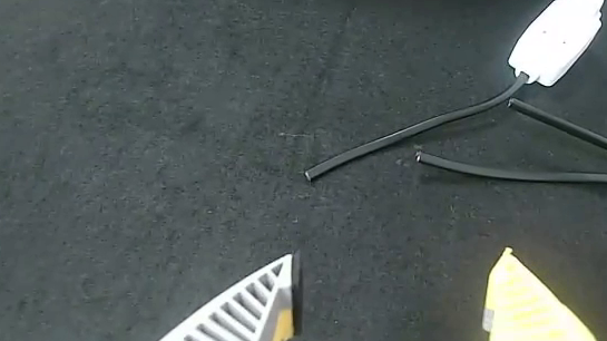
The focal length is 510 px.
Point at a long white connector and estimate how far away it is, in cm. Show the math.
Pixel: (559, 36)
Endpoints: (553, 1), (592, 38)
Apparent span = sqrt((592 - 553)^2 + (38 - 1)^2) = 54 px
Actual span: about 2.8 cm
Distance = focal length * actual span / apparent span = 510 * 2.8 / 54 = 26.4 cm
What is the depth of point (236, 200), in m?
0.229
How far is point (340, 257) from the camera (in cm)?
21.8
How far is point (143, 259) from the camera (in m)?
0.214
